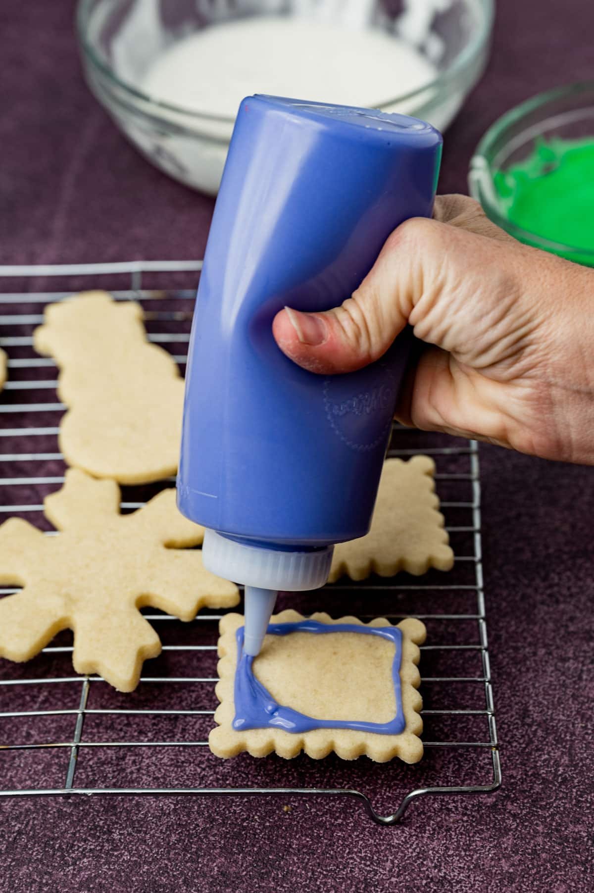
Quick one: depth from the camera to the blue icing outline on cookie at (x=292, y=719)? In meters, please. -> 0.502 m
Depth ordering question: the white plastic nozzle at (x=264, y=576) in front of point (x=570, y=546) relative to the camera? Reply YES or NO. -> YES
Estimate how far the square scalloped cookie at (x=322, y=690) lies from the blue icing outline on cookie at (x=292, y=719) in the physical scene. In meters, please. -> 0.018 m
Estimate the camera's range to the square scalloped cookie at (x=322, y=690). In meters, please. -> 0.514 m
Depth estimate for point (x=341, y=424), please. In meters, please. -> 0.464 m
